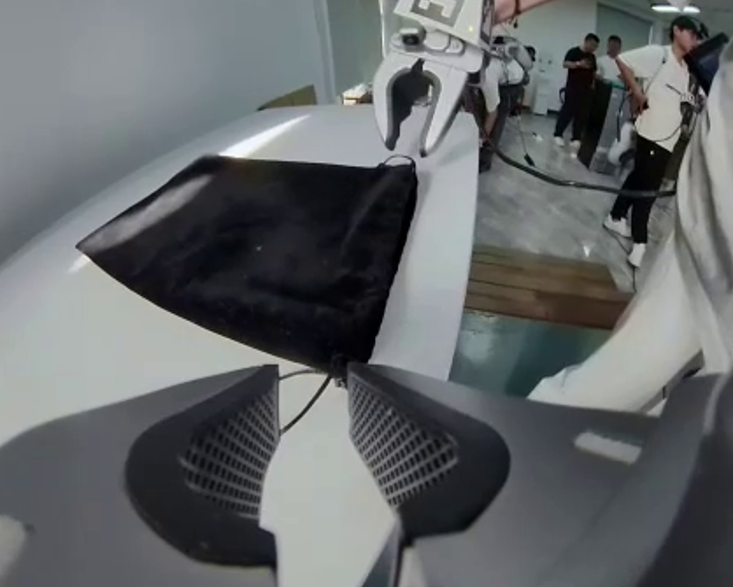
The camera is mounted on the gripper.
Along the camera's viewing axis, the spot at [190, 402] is 0.072 m out.
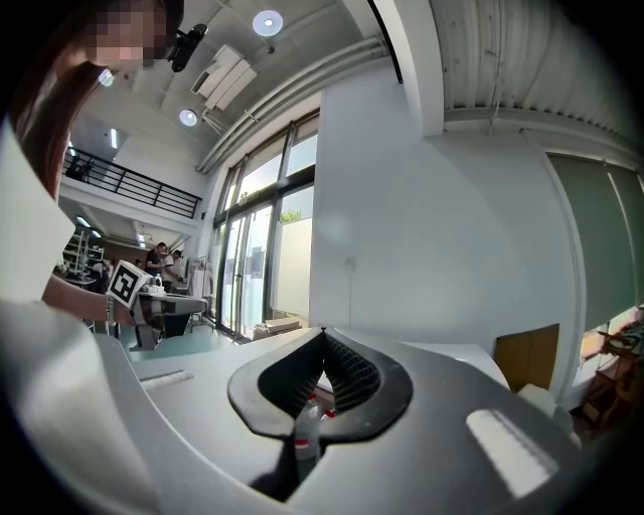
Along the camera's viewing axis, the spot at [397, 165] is 1.171 m out.
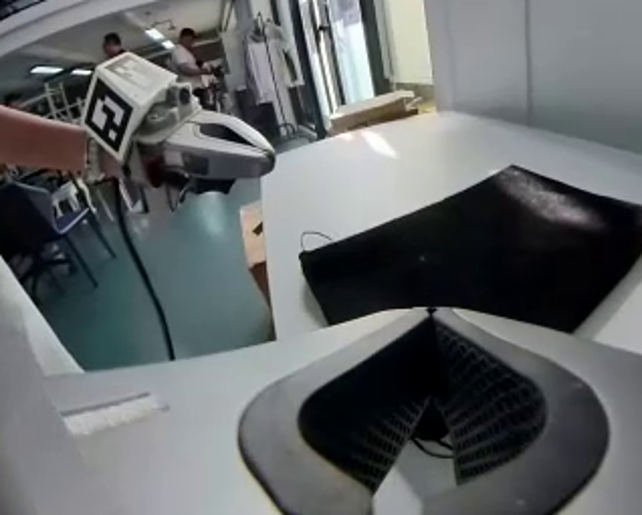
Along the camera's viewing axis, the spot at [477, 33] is 0.597 m out.
